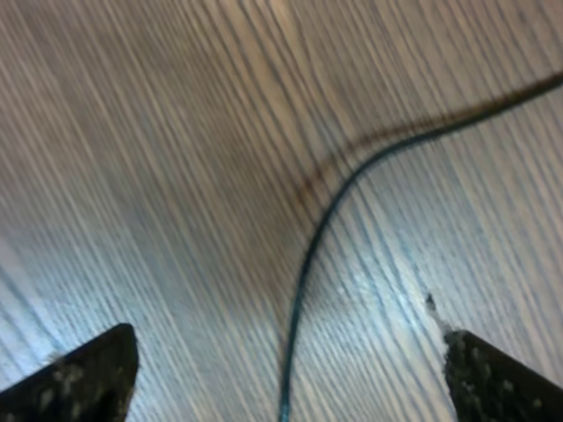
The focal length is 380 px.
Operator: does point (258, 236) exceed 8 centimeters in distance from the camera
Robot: Yes
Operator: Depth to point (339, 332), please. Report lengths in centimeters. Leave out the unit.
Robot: 18.5
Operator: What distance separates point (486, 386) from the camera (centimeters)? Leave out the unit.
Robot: 7.5
